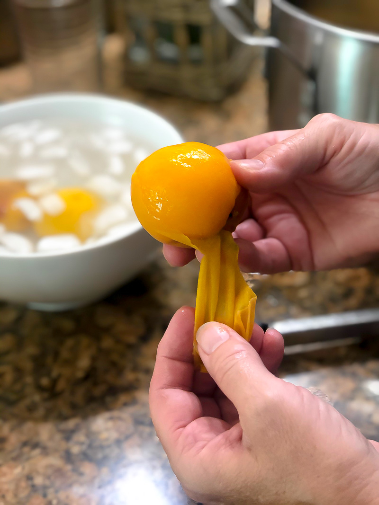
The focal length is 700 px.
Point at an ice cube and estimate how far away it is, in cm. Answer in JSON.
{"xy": [58, 243], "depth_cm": 60.5}
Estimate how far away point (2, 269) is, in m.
0.539
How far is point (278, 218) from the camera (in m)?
0.640
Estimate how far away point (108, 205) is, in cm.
65.2
